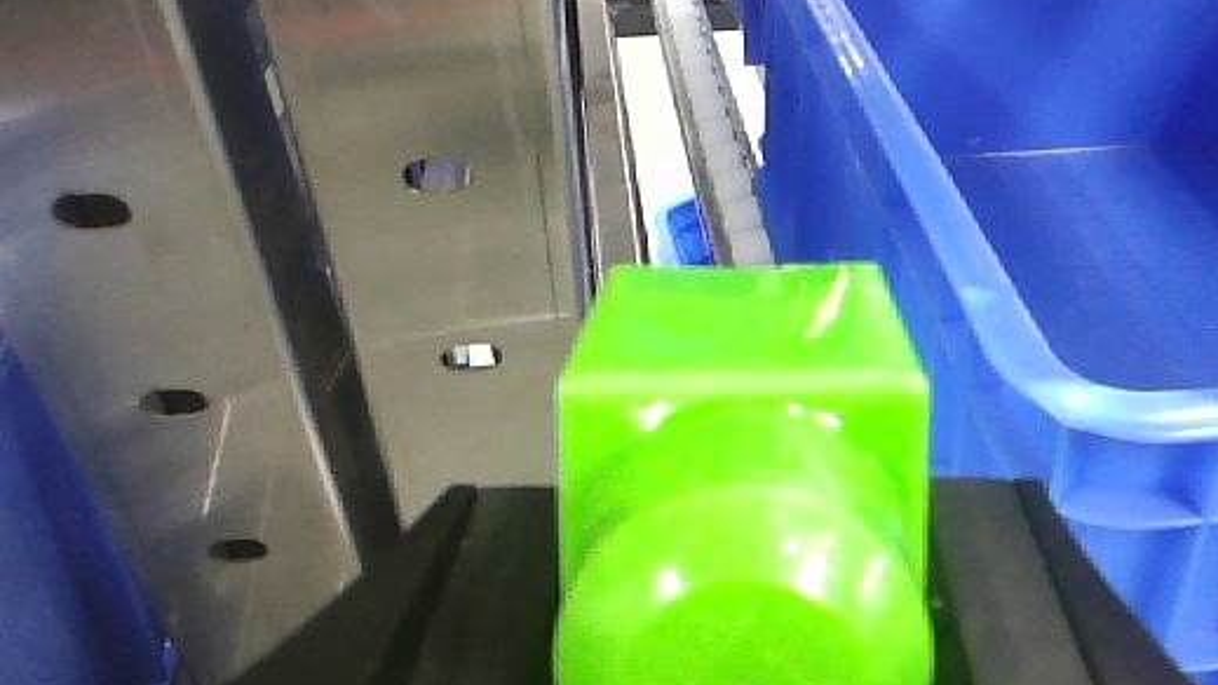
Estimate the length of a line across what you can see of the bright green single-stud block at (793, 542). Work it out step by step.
Actual size ≈ 3.0 cm
Edge pixels: (563, 545), (926, 541)
Size in pixels = √((926 − 563)² + (545 − 541)²) = 363 px
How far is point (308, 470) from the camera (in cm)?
25.8
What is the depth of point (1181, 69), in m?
0.659
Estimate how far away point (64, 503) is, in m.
0.314
